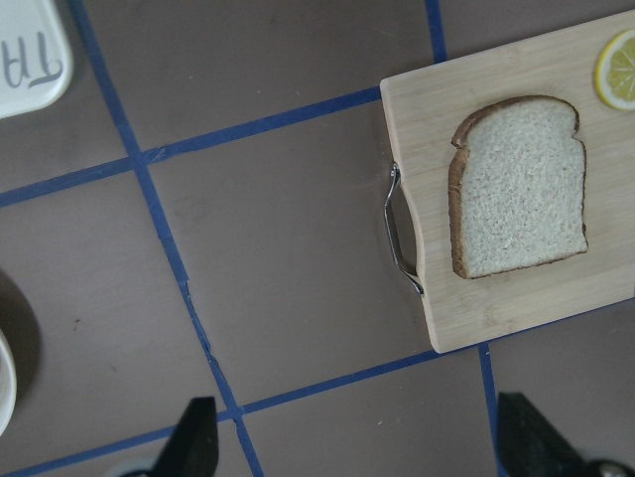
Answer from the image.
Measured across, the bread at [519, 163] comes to 10 centimeters.
